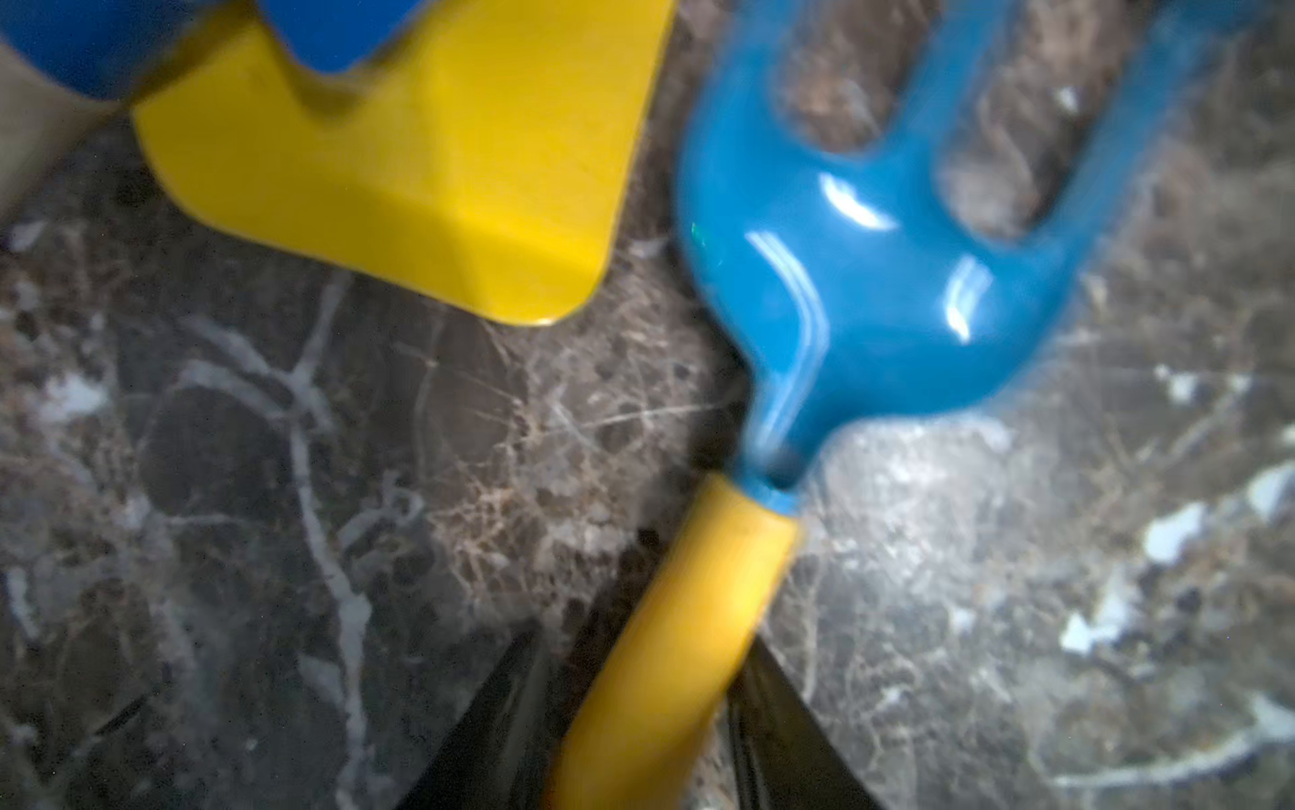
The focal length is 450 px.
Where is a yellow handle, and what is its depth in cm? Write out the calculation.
Position in the image: (641, 727)
Edge pixels: (620, 635), (728, 685)
Apparent size = sqrt((728 - 620)**2 + (685 - 635)**2) = 119 px
Actual size ~ 2.0 cm
Depth = focal length * actual size / apparent size = 450 * 2.0 / 119 = 7.6 cm
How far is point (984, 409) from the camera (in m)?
0.089
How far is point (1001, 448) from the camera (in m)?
0.090
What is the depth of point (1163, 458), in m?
0.089
